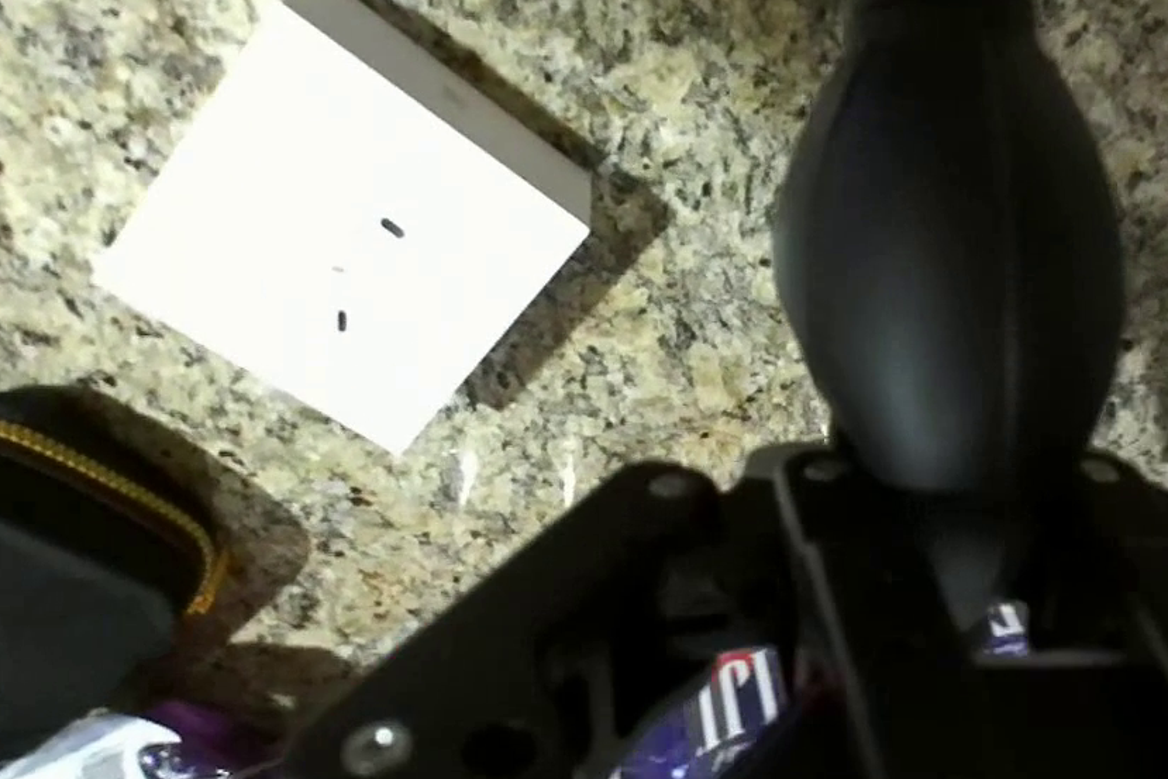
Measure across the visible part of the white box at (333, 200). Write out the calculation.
Real size ≈ 10.0 cm
Opposite edges: (199, 111), (515, 321)
Size in pixels = √((515 − 199)² + (321 − 111)²) = 379 px
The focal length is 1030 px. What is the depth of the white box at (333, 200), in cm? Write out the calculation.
Distance = focal length × real size / size in pixels = 1030 × 10.0 / 379 = 27.2 cm
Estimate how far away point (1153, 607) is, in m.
0.095
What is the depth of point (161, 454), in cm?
37.2
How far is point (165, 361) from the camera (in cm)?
35.4
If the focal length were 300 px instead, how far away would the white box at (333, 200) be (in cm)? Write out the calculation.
Distance = focal length × real size / size in pixels = 300 × 10.0 / 379 = 7.9 cm
